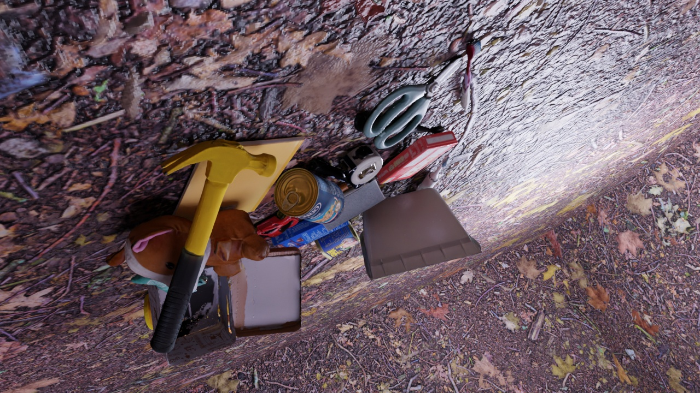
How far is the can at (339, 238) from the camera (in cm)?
112.0
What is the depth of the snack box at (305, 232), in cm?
103.2
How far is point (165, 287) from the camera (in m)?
0.759
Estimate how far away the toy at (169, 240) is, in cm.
71.5
